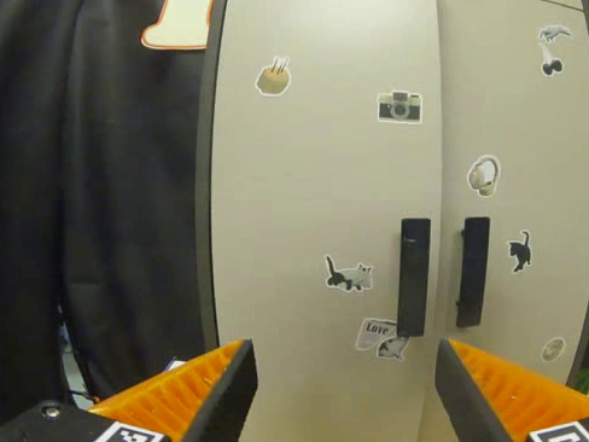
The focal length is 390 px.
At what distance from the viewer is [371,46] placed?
35.2 cm

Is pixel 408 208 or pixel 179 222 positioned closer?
pixel 408 208

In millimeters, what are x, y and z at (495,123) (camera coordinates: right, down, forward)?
(230, -124, 387)

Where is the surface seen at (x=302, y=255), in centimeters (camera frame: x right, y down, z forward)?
(0.7, 4.0, 39.0)

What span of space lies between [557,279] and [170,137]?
0.727 m

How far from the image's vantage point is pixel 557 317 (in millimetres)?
416

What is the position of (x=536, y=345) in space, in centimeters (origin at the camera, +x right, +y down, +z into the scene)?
(31.3, 20.3, 42.0)

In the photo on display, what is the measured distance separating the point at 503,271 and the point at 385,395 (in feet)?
0.733

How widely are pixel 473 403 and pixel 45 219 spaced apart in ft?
2.521

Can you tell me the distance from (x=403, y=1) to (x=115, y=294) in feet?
2.677

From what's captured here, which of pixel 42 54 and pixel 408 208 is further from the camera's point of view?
pixel 42 54

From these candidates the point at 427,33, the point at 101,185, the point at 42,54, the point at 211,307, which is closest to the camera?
the point at 427,33

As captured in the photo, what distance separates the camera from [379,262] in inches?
15.07

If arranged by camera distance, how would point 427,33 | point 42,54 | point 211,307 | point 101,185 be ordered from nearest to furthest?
1. point 427,33
2. point 211,307
3. point 42,54
4. point 101,185

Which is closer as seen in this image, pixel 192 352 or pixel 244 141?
pixel 244 141

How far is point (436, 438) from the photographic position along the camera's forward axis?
452 millimetres

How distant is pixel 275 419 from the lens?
1.431 ft

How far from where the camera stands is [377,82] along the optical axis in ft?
1.169

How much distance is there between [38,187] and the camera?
615 mm

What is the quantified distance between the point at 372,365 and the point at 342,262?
147 millimetres

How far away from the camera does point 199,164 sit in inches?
16.11

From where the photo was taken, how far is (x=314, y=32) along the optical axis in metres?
0.355

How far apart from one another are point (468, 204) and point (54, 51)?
0.799 meters
